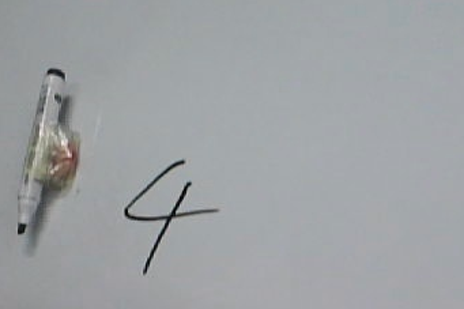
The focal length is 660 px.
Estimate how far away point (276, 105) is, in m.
0.41
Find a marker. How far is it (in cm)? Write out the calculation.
Position in the image: (55, 79)
Edge pixels: (20, 233), (57, 70)
Size in the image = √((57 − 20)² + (233 − 70)²) = 167 px
Actual size ≈ 12.6 cm
Depth = focal length × actual size ÷ size in the image = 660 × 12.6 ÷ 167 = 49.8 cm
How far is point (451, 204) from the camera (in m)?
0.33
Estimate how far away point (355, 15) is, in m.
0.40
